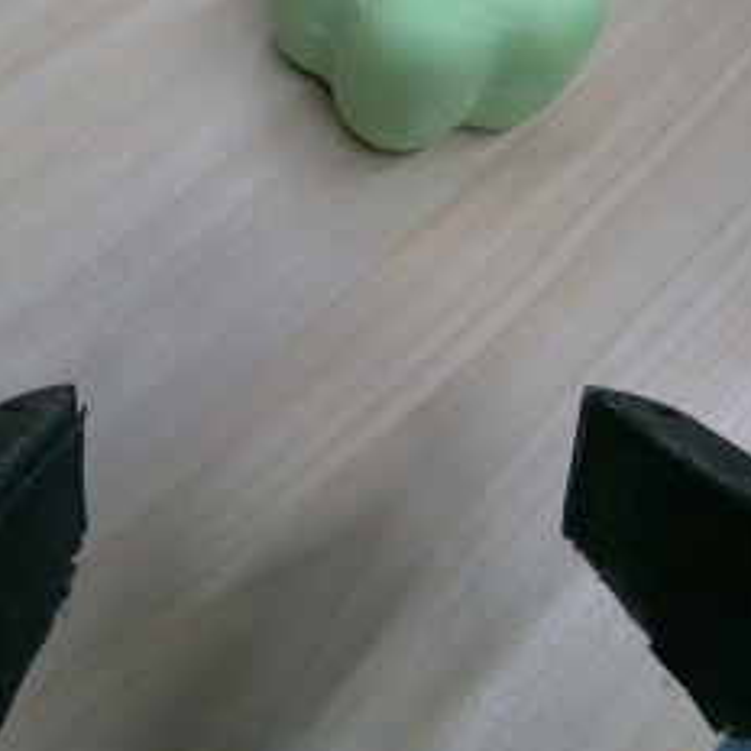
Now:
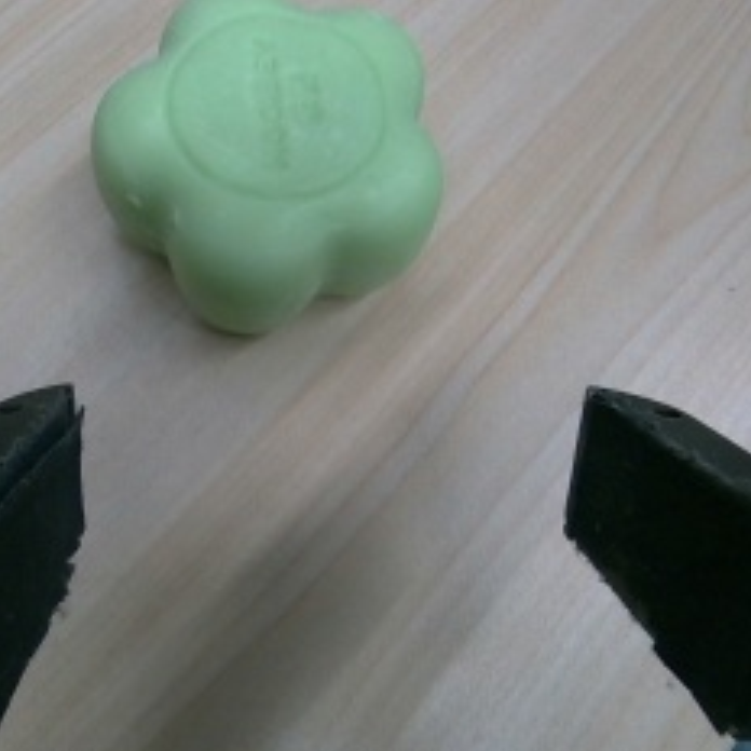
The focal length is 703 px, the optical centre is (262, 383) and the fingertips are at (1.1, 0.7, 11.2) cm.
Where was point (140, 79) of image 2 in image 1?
out of view
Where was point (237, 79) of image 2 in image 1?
out of view
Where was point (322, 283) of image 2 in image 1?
[479, 94]
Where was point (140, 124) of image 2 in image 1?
out of view
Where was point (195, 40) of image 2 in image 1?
out of view
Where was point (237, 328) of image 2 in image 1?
[388, 142]
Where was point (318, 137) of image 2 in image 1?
out of view
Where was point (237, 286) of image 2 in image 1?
[412, 72]
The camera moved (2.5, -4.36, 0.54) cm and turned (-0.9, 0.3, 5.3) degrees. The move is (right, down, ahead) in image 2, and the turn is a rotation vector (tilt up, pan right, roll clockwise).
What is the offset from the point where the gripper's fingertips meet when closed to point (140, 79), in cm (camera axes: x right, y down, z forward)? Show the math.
In image 1: out of view, so can't triangulate
Depth by eye: about 12.3 cm
Right of the camera = (x - centre x) * depth / focal length = (140 - 262) * 12.3 / 703 = -2.1 cm
Down from the camera = (y - centre y) * depth / focal length = (79 - 383) * 12.3 / 703 = -5.3 cm
From the fingertips = (right, down, depth) - fingertips = (-2.1, -5.3, 12.3) - (1.1, 0.7, 11.2) = (-3.2, -6.0, 1.1) cm
Would closing now pinch that exact spot? no
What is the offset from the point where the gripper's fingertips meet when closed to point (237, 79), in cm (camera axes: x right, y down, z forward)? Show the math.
In image 1: out of view, so can't triangulate
Depth by eye: about 12.2 cm
Right of the camera = (x - centre x) * depth / focal length = (237 - 262) * 12.2 / 703 = -0.4 cm
Down from the camera = (y - centre y) * depth / focal length = (79 - 383) * 12.2 / 703 = -5.3 cm
From the fingertips = (right, down, depth) - fingertips = (-0.4, -5.3, 12.2) - (1.1, 0.7, 11.2) = (-1.5, -6.0, 1.0) cm
Would closing now pinch that exact spot? no
